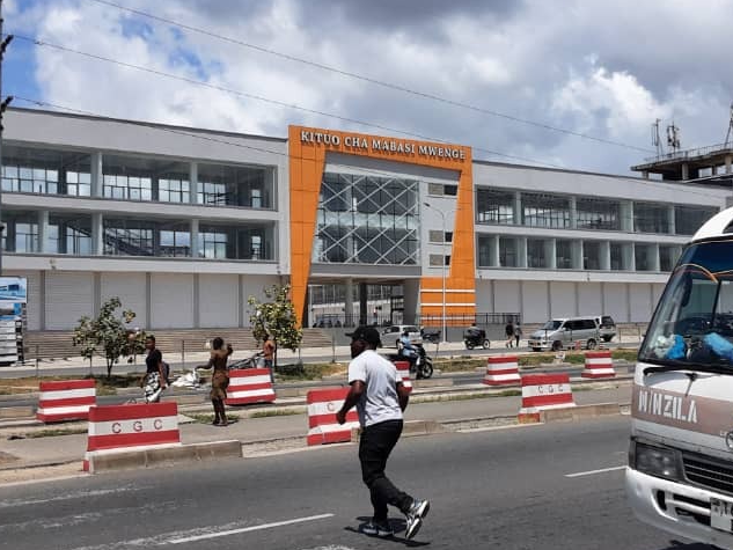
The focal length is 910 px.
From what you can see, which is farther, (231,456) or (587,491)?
(231,456)

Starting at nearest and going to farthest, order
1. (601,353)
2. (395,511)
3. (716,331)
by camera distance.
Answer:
(716,331), (395,511), (601,353)

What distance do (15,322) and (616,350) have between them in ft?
97.0

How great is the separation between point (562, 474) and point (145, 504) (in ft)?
15.8

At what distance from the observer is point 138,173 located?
55.8 meters

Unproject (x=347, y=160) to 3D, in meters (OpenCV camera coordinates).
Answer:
(-1.22, -7.70, 61.53)

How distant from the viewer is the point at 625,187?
7536 centimetres

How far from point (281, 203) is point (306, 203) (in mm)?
1741

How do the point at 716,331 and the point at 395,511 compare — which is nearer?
the point at 716,331

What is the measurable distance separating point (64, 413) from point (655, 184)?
6652cm

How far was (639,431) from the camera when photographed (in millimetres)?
6102

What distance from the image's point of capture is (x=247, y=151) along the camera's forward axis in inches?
2259

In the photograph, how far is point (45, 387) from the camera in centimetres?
1905

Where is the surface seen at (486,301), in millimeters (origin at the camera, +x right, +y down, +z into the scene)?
(9082, 2004, 68371)

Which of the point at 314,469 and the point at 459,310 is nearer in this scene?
the point at 314,469

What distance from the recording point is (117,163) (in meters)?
54.7

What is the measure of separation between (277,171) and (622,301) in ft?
114

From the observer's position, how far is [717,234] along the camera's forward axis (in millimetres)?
6259

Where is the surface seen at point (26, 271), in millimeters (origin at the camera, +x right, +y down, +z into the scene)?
(-18530, -182, 50702)

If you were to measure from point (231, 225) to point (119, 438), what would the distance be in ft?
152

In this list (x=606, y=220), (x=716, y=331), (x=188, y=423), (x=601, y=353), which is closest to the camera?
(x=716, y=331)

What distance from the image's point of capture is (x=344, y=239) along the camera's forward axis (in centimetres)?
6109

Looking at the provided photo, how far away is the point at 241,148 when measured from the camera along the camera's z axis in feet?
188
